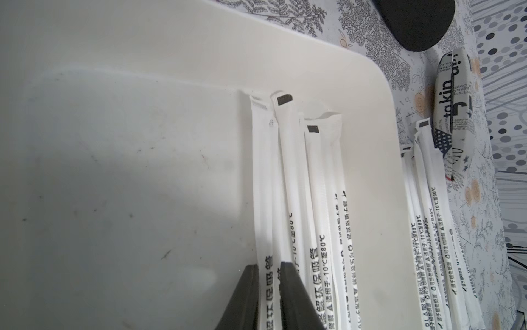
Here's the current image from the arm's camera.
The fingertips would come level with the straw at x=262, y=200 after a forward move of 0.022 m.
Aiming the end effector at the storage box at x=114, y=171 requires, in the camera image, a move up.
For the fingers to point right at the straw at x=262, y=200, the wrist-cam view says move up.
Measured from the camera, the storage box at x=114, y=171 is 0.076 m away.
